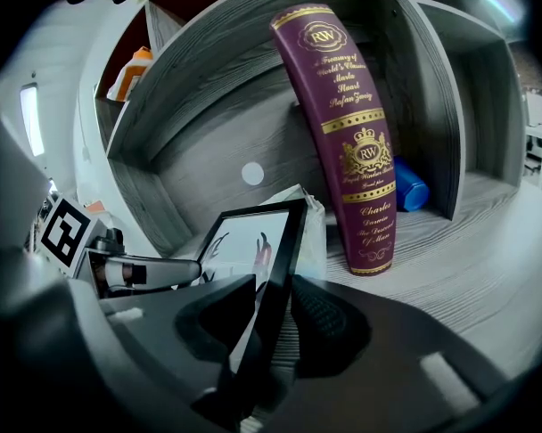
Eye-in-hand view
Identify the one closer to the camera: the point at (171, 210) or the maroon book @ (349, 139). the maroon book @ (349, 139)
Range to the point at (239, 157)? 26.1 cm
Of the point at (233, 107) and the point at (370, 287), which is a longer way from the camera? the point at (233, 107)
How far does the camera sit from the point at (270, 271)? 11.3 cm
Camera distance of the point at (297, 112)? 19.3 cm
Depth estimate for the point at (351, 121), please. 5.8 cm
